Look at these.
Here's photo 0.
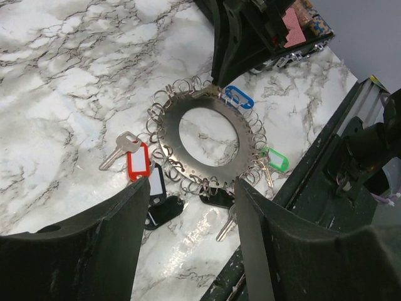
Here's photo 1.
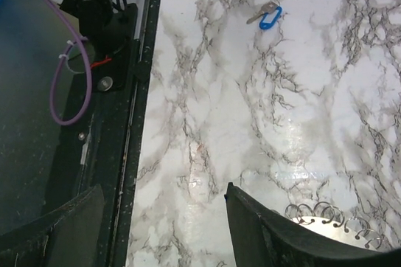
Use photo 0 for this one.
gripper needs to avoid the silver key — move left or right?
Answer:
right
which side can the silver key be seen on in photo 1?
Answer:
right
